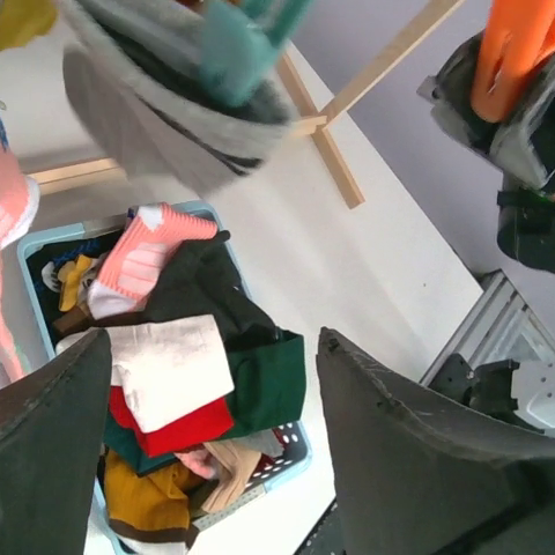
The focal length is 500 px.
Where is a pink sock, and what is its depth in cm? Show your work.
Pixel: (161, 228)
Edges: (90, 308), (184, 214)
Apparent size = sqrt((184 - 90)**2 + (308 - 214)**2) = 133 px
Real size ~ 12.5 cm
Distance = focal length * real size / apparent size = 500 * 12.5 / 133 = 47.0 cm
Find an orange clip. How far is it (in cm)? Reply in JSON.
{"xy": [528, 23], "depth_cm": 14.4}
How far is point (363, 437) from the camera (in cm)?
10.1
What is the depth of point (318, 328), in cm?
65.0
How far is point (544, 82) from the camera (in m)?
0.156
